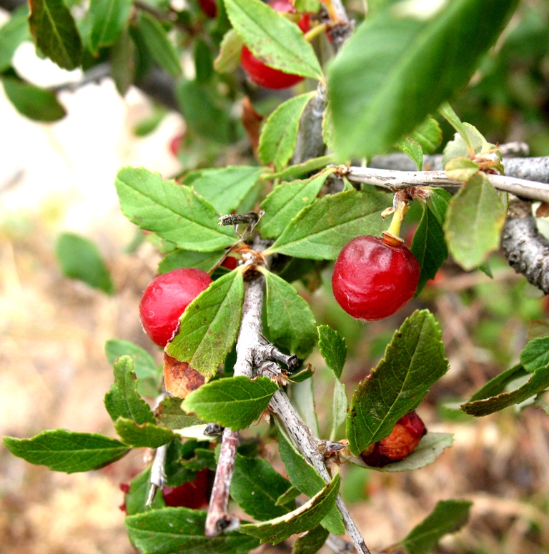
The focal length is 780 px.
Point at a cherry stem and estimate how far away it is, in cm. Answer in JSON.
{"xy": [398, 218], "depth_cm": 11.3}
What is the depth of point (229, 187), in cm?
14.0
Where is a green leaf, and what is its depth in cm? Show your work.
Location: (397, 381)
Edges: (351, 451), (435, 321)
Span in pixels = √((435 - 351)² + (451 - 321)²) = 155 px
True span ≈ 2.2 cm
Distance = focal length × true span / span in pixels = 780 × 2.2 / 155 = 11.1 cm
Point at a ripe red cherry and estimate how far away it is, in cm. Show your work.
Location: (374, 277)
Edges: (337, 300), (412, 254)
Span in pixels = √((412 - 337)² + (300 - 254)²) = 88 px
True span ≈ 1.3 cm
Distance = focal length × true span / span in pixels = 780 × 1.3 / 88 = 11.5 cm
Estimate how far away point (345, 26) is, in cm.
14.4
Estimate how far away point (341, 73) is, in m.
0.08
